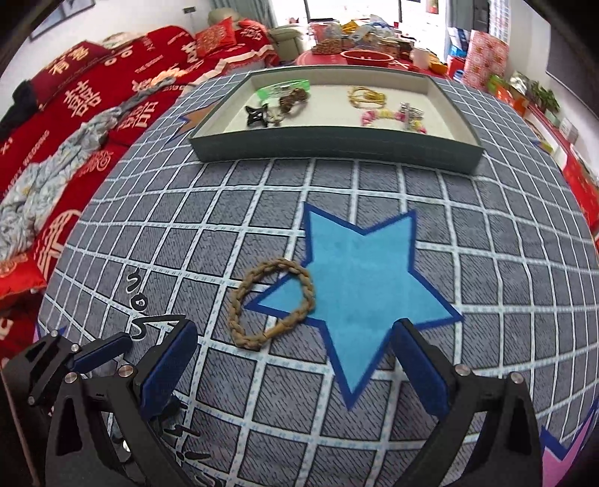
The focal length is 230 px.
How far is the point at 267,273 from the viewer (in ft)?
0.492

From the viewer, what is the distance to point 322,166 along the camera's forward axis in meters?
0.189

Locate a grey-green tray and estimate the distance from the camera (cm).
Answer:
(337, 148), 18.3 cm

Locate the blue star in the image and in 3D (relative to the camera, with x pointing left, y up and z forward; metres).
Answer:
(359, 277), at (-0.041, -0.013, 0.138)

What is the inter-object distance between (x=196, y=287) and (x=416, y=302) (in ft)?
0.482

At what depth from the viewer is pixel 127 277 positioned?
170 mm

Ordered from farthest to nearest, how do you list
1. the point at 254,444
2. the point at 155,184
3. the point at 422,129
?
1. the point at 155,184
2. the point at 422,129
3. the point at 254,444

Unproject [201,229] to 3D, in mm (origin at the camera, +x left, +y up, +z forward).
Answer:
(75, 21, 178)

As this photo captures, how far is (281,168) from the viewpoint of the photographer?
197 mm

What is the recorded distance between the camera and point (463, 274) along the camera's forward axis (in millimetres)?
125

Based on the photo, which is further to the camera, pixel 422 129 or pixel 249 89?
pixel 249 89

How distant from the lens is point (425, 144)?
15.3 centimetres

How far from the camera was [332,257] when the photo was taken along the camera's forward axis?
148 millimetres

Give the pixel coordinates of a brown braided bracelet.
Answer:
(273, 304)

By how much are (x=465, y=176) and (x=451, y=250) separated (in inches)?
3.68

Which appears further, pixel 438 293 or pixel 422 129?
pixel 422 129

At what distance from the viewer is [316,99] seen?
0.255 meters

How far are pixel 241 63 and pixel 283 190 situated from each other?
5.627 ft

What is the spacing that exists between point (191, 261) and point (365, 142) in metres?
0.170

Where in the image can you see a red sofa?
[75, 94]

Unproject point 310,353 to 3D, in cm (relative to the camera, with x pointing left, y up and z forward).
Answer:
(-1.0, -5.5, 12.2)
